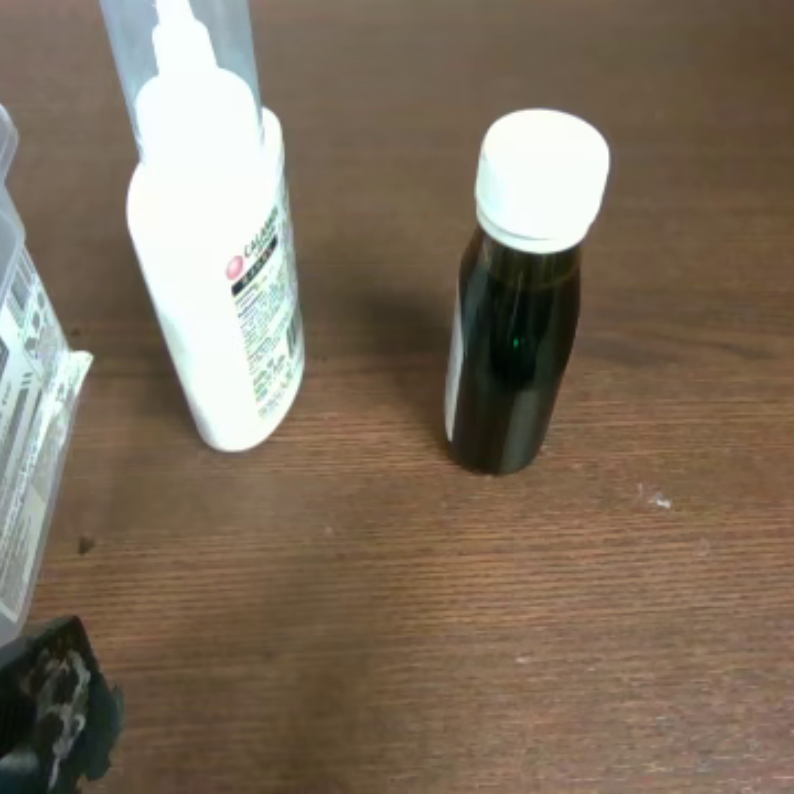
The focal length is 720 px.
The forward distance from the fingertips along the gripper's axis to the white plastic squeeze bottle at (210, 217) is 9.8 cm.
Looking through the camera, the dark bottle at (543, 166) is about 16.3 cm away.
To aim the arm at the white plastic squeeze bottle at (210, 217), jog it 5.4 cm to the left and 3.9 cm up.
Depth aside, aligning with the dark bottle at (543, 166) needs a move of 2.4 cm to the right and 5.1 cm up.
